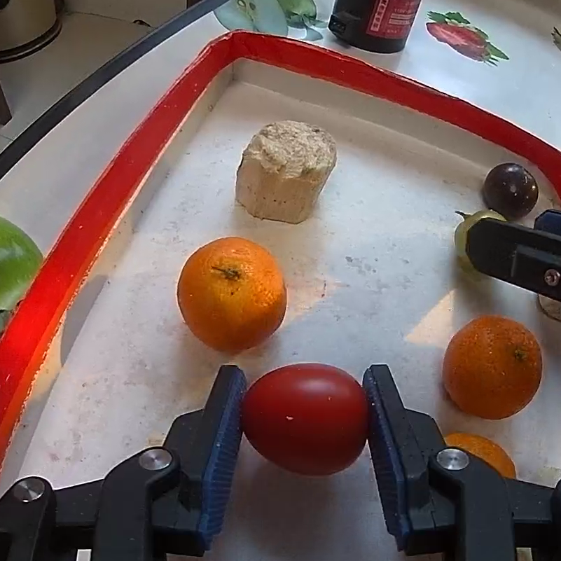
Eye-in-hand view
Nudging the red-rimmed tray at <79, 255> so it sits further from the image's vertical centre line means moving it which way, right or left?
left
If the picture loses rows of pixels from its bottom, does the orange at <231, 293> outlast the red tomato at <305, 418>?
yes
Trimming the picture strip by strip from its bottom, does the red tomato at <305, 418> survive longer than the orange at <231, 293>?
no
